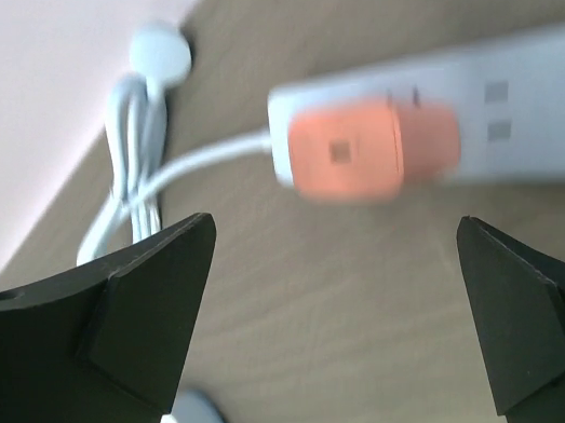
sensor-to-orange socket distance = 122 mm
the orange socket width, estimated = 28 mm
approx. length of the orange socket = 56 mm
